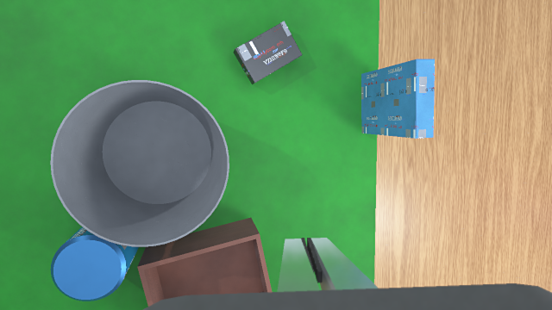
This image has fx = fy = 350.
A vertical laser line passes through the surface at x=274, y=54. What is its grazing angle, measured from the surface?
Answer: 90 degrees
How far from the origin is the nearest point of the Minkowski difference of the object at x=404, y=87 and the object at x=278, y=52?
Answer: 102 millimetres
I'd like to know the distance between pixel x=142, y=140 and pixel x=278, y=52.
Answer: 217 millimetres
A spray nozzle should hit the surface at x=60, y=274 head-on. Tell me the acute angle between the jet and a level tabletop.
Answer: 90 degrees
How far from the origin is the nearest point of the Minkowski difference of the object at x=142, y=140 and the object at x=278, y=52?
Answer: 84 millimetres
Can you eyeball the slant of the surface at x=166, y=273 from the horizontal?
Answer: 0 degrees
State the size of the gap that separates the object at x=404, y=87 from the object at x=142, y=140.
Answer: 215 millimetres
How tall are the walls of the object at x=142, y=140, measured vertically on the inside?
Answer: 120 millimetres
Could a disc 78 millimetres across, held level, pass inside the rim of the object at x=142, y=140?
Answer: yes
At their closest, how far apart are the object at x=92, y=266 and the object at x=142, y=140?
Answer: 8 millimetres
